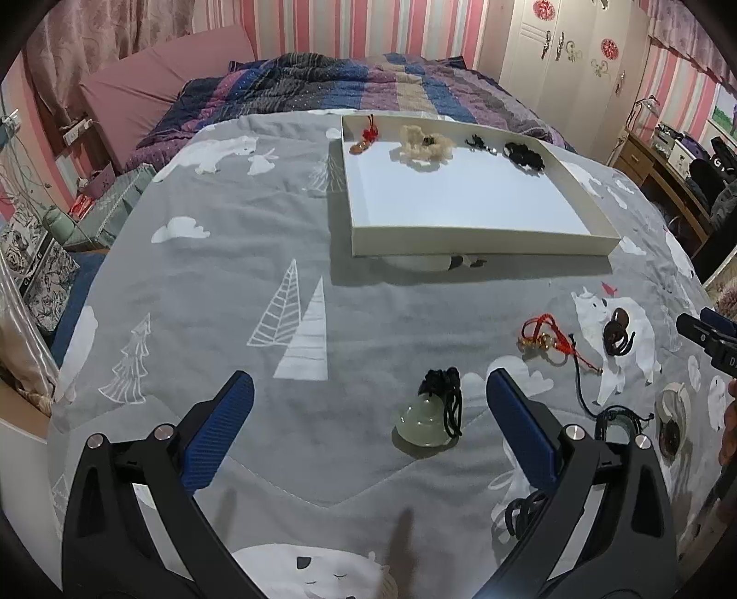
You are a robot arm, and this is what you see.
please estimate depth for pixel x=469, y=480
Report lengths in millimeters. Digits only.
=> 143
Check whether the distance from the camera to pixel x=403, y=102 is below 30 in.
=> no
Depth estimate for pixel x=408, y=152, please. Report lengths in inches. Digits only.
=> 12.7
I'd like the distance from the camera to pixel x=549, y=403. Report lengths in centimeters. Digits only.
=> 17.1
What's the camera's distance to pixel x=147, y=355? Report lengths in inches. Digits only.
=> 6.7
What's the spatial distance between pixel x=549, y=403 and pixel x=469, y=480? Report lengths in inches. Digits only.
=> 3.4
